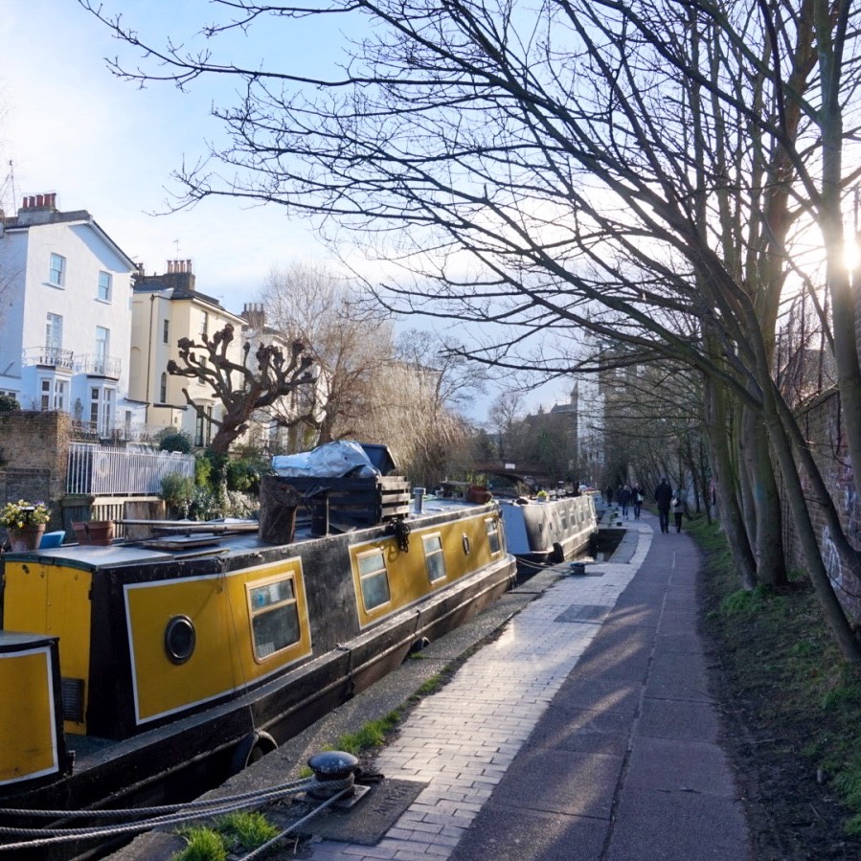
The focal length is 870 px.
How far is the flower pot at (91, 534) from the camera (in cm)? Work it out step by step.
Edge pixels: (74, 531), (114, 529)
Real size: about 31.8 cm
Apparent size = sqrt((114 - 74)^2 + (531 - 529)^2) = 40 px
Depth = focal length * real size / apparent size = 870 * 31.8 / 40 = 691.6 cm
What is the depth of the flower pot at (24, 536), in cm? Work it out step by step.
Edge pixels: (7, 534), (45, 528)
Real size: about 32.6 cm
Apparent size = sqrt((45 - 7)^2 + (534 - 528)^2) = 38 px
Depth = focal length * real size / apparent size = 870 * 32.6 / 38 = 746.4 cm
